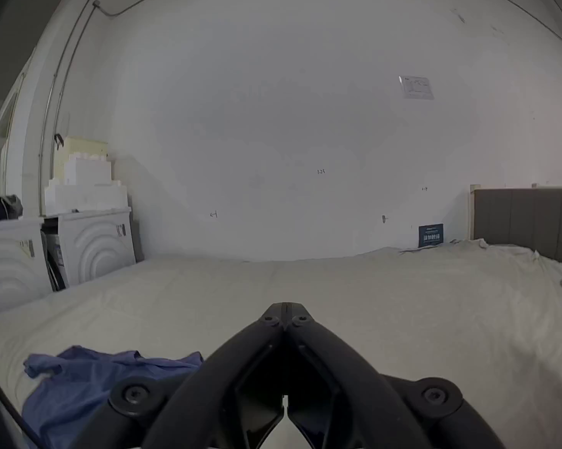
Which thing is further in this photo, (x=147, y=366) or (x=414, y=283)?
(x=414, y=283)

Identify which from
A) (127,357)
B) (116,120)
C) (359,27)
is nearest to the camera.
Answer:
(127,357)

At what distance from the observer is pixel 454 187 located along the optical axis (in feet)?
3.40

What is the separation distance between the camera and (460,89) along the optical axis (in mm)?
922

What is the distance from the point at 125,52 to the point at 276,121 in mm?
1703

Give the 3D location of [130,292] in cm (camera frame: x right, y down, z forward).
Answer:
(-58.7, 27.3, 69.8)

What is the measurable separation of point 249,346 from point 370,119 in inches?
50.65

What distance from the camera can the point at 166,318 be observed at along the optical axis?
540 mm

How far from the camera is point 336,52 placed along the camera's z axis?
40.43 inches

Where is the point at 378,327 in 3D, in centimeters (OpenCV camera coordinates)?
(23.3, 25.2, 45.9)

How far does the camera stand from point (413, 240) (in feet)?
3.66

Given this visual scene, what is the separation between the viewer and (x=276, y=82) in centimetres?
111.0

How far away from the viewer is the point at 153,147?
4.184 feet

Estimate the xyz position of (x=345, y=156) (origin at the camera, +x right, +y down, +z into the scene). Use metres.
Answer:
(0.351, -0.372, 1.116)

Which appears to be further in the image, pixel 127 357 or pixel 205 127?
pixel 205 127

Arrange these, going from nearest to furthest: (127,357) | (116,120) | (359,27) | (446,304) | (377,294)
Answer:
(127,357), (446,304), (377,294), (359,27), (116,120)

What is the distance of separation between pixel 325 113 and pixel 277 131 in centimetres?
29.0

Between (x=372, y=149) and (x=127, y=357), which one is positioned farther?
(x=372, y=149)

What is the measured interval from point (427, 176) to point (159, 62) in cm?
204.3

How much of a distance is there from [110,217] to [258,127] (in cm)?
104.0

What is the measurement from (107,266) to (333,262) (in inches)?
49.50

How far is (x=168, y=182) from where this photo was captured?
4.225 ft

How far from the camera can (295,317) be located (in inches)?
3.85
